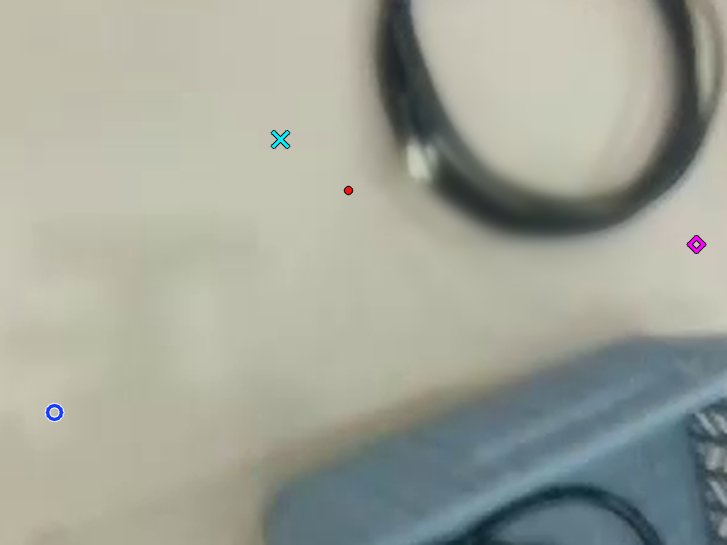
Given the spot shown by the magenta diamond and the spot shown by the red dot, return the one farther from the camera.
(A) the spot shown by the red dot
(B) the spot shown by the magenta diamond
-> (B) the spot shown by the magenta diamond
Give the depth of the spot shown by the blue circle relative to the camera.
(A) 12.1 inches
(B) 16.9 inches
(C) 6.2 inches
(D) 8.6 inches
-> (A) 12.1 inches
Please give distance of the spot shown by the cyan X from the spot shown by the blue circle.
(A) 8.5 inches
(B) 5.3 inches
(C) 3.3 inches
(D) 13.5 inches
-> (B) 5.3 inches
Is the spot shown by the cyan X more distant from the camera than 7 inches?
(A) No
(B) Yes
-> (B) Yes
